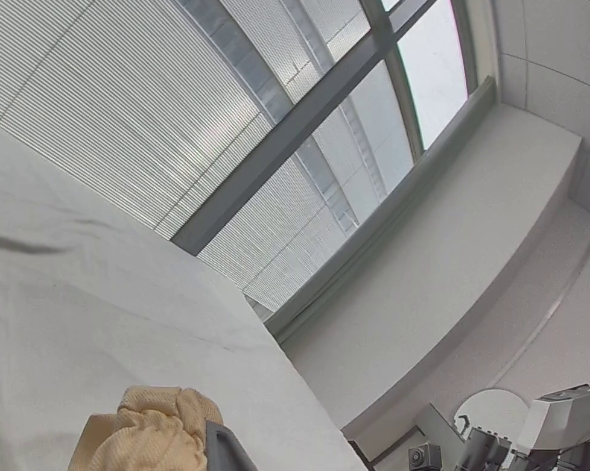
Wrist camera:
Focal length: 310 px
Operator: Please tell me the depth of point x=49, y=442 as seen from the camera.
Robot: 20.3 centimeters.
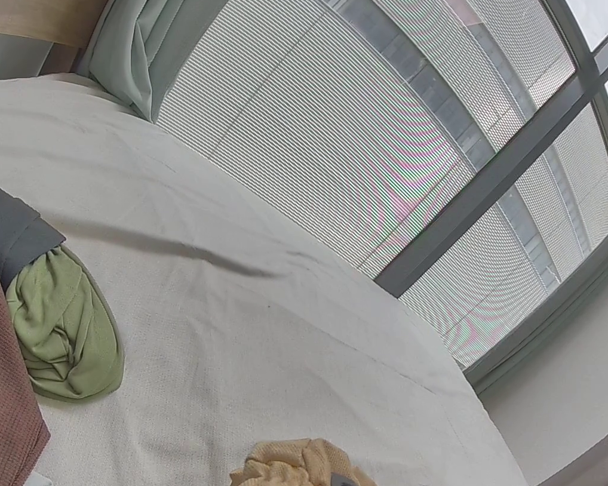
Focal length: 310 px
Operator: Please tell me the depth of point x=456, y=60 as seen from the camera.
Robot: 117.0 centimeters.
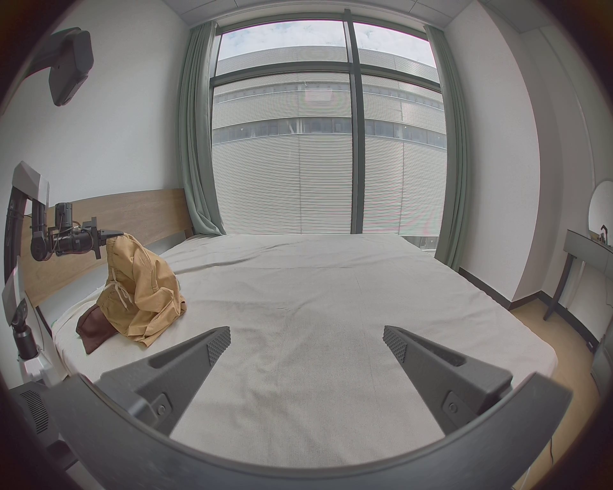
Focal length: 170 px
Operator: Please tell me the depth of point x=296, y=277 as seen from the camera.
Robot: 71.9 centimeters.
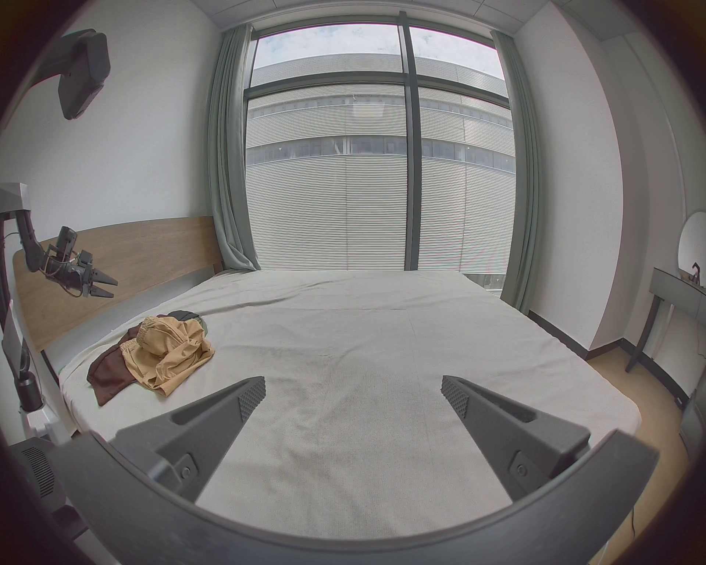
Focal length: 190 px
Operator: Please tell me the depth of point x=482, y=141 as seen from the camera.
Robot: 115.5 centimeters.
